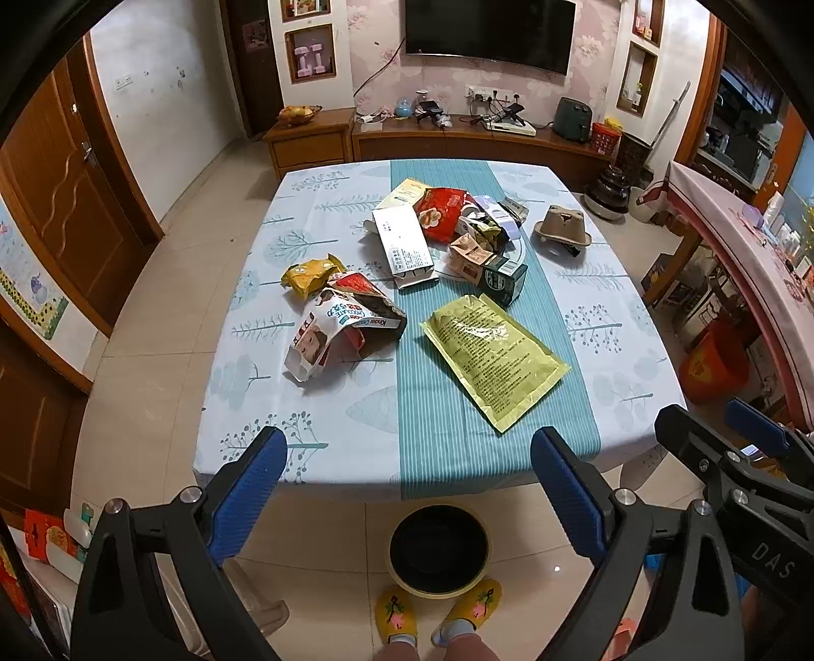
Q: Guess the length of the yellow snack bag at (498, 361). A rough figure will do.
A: In real life, the yellow snack bag at (498, 361) is about 6 in long.
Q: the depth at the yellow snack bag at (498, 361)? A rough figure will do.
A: Looking through the camera, the yellow snack bag at (498, 361) is about 13 in away.
